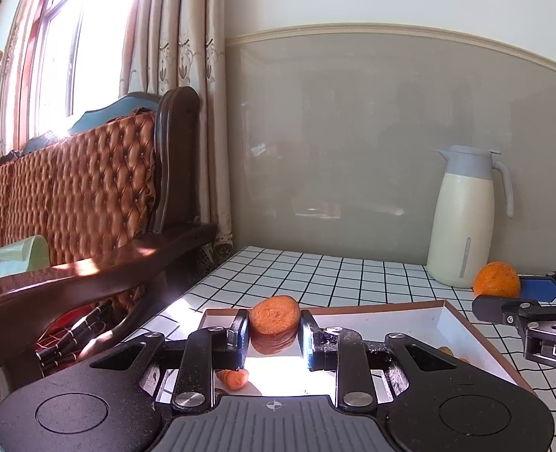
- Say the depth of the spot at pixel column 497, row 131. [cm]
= 49.0
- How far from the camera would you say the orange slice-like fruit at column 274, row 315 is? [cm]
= 13.8
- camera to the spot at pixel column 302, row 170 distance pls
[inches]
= 26.1
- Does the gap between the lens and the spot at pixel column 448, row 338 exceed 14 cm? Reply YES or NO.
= YES.
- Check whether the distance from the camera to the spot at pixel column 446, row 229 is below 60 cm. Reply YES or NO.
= YES.
